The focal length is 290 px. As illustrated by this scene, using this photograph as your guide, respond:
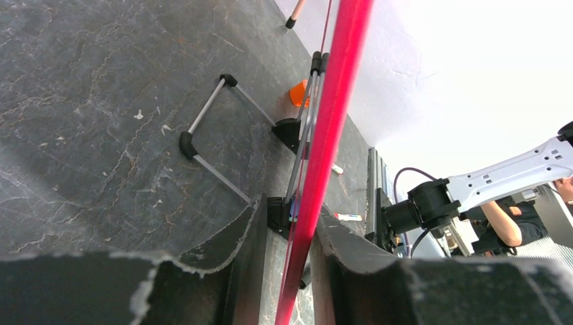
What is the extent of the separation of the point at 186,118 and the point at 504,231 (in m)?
1.561

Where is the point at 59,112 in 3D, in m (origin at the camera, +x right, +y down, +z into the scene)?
(-0.153, -0.034, 0.192)

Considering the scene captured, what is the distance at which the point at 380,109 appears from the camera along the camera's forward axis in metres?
0.827

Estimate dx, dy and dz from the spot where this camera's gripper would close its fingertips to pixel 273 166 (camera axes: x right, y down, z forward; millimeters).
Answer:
(-21, -14, 228)

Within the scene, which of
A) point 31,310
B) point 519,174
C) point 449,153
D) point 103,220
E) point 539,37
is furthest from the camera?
point 449,153

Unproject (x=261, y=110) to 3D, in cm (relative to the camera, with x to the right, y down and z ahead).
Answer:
(-4.2, -7.4, 41.1)

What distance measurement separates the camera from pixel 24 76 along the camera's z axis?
184 mm

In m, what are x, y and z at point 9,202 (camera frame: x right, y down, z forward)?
(-0.148, 0.020, 0.152)

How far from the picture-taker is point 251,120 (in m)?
0.384

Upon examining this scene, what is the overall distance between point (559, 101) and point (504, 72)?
6.10 inches

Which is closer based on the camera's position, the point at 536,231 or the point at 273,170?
the point at 273,170

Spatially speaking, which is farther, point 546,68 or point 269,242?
point 546,68

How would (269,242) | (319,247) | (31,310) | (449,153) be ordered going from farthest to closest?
(449,153) → (269,242) → (319,247) → (31,310)

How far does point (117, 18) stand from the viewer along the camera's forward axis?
27.0cm

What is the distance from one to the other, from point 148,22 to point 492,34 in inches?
29.07

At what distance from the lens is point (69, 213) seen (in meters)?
0.172

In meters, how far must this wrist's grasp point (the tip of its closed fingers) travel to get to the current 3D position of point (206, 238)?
0.124

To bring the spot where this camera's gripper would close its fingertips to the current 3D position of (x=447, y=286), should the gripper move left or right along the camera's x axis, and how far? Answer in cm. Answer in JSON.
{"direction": "right", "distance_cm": 2.0}

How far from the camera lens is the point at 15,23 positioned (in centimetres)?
19.4

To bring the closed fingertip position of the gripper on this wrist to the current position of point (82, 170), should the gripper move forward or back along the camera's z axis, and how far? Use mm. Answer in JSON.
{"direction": "forward", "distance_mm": 39}

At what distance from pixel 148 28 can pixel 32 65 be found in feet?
0.438

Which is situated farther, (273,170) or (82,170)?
(273,170)

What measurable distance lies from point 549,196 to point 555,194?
0.095 ft

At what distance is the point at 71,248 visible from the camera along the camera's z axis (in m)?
0.165

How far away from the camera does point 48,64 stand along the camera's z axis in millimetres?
200

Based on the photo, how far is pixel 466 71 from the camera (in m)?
0.729

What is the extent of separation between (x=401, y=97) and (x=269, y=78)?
45.8 cm
